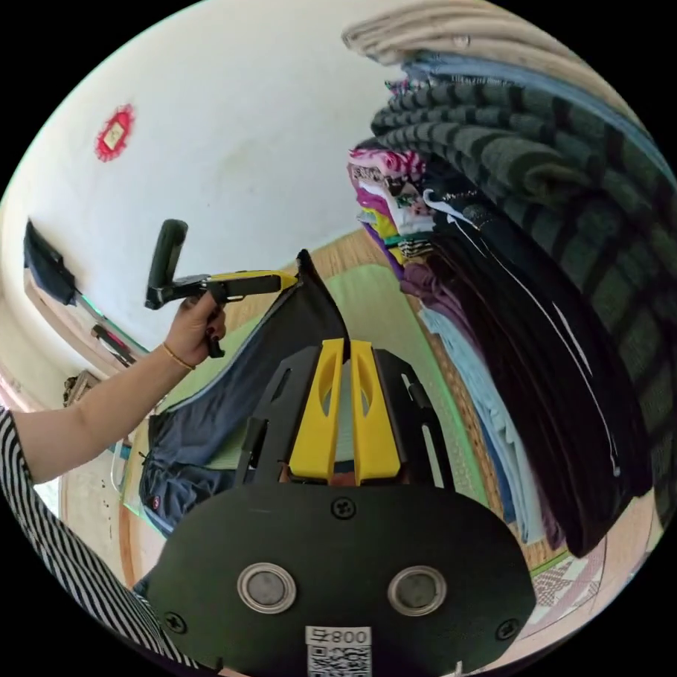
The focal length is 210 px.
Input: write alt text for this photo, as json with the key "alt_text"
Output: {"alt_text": "fisheye view from a black and yellow gripper as a person in a striped top holds dark pants with another gripper, beside stacks of folded clothes"}
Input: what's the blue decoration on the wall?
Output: it's red, not blue
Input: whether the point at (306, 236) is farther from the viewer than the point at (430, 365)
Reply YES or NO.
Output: YES
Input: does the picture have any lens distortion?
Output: yes, it's a strongly curved fisheye view with black corners.
